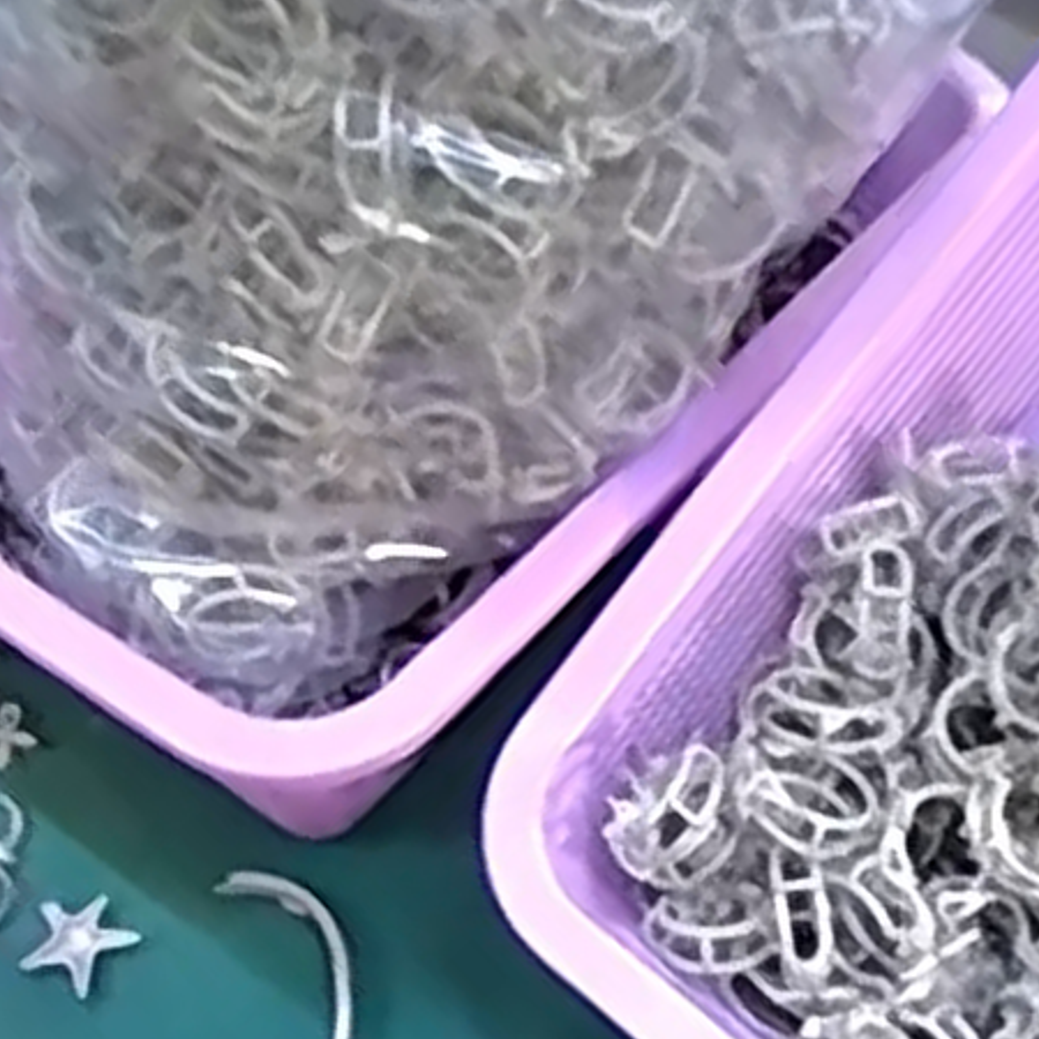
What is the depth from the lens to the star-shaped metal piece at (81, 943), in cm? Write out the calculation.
Edges: (42, 902), (136, 947)
Physical span parallel to the image plane ≈ 2.4 cm
Apparent span = sqrt((136 - 42)^2 + (947 - 902)^2) = 104 px
Focal length ≈ 1790 px
Depth = focal length * physical span / apparent span = 1790 * 2.4 / 104 = 41.3 cm
